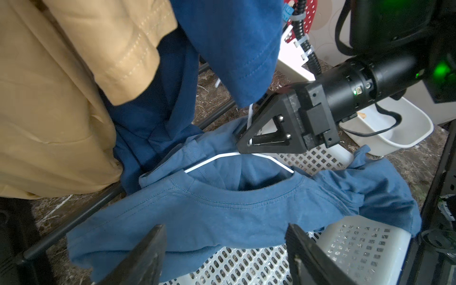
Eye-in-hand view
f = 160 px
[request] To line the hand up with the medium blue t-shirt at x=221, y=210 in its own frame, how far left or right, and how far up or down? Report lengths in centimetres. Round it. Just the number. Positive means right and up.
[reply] (-1, -9)
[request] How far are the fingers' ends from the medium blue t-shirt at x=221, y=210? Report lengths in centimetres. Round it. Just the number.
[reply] 13
